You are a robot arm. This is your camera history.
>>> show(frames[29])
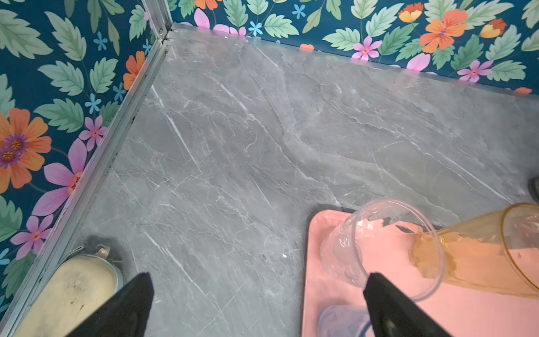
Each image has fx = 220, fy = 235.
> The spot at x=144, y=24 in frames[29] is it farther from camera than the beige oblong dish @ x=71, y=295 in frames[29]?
Yes.
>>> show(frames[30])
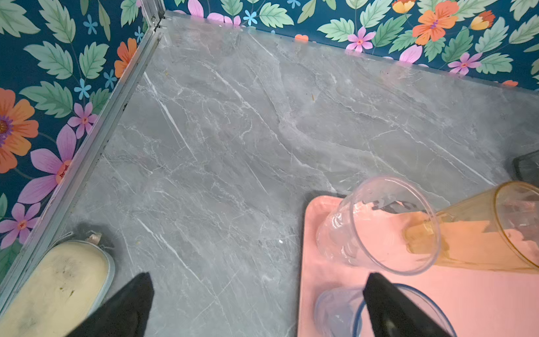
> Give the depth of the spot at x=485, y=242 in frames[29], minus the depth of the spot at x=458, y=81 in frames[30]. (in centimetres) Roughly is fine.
-27 centimeters.
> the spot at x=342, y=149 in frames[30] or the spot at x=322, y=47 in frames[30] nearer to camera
The spot at x=342, y=149 in frames[30].
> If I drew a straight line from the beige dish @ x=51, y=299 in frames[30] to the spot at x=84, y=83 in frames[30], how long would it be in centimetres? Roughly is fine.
31 centimeters.
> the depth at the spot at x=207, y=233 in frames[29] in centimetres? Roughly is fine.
33 centimeters.
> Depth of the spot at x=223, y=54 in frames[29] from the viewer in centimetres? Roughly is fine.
47 centimeters.
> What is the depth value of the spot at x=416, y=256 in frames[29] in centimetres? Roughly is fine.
33 centimeters.
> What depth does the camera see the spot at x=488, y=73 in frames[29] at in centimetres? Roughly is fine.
50 centimeters.
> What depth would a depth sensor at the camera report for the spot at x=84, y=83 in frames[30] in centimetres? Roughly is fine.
36 centimeters.
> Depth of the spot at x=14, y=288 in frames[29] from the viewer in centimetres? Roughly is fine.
31 centimeters.
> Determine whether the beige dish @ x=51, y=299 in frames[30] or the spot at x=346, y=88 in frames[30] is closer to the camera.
The beige dish @ x=51, y=299 in frames[30].
